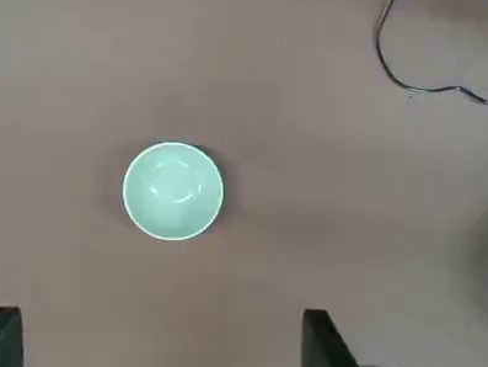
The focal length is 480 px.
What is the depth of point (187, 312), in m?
0.652
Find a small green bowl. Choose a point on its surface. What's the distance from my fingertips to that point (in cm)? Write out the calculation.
Where the fingertips would meet: pixel (164, 317), depth ≈ 15.6 cm
Small green bowl: pixel (172, 185), depth ≈ 62.3 cm
Forward = object depth - fingertip depth = 62.3 - 15.6 = 46.7 cm
Right of the fingertips ≈ -1.4 cm
Down from the fingertips ≈ -2.0 cm
Distance = sqrt(forward^2 + right^2 + down^2) = sqrt(46.7^2 + (-1.4)^2 + (-2.0)^2) = 46.8 cm
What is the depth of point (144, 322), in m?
0.655
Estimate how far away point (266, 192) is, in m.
0.629
